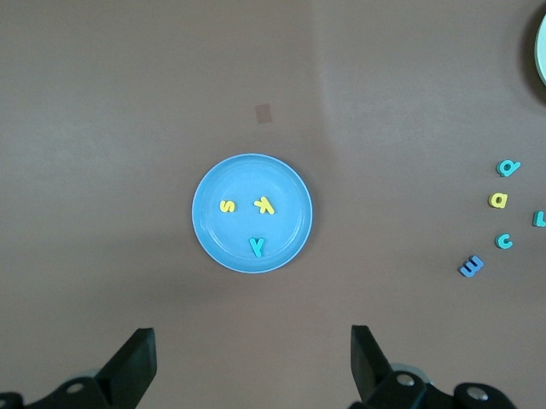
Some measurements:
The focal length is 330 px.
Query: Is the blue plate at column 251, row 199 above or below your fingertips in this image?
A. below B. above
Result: B
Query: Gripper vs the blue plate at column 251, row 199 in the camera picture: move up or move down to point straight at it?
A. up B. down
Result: A
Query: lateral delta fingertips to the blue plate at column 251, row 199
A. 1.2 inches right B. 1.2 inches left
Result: B
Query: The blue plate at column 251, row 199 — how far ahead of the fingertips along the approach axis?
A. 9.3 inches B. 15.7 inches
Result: B
